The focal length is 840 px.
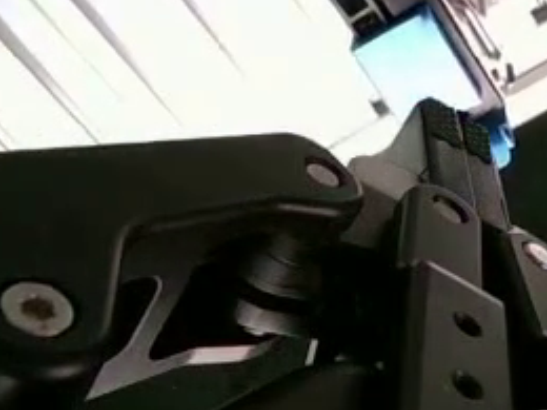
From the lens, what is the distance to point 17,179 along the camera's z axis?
8.8 cm

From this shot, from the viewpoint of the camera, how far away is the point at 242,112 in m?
0.38

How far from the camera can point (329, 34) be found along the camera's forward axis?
35.7 cm

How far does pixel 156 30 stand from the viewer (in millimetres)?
369

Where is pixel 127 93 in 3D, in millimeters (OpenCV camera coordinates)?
(-64, -50, 389)

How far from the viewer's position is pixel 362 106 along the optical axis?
14.65 inches

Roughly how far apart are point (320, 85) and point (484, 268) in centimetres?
25.6

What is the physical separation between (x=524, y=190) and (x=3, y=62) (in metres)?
1.06

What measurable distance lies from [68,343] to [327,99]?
309 mm

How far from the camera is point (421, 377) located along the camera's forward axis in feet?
0.26

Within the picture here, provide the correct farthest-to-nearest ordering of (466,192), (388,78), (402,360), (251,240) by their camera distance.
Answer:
(388,78)
(466,192)
(251,240)
(402,360)

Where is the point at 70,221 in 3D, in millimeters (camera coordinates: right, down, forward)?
(-20, 2, 86)

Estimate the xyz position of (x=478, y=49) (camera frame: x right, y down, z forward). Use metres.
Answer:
(0.048, -0.037, 0.192)

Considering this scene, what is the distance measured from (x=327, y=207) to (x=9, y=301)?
45mm

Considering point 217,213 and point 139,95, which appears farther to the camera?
point 139,95

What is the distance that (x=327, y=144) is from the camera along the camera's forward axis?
385 mm

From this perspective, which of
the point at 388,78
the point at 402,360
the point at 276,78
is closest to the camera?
the point at 402,360

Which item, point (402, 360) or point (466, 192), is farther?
point (466, 192)

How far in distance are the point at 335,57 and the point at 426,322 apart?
285 millimetres

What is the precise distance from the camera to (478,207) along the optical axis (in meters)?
0.13

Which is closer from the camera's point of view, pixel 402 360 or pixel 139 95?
pixel 402 360

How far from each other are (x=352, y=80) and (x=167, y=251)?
0.922 feet

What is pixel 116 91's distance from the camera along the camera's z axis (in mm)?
389
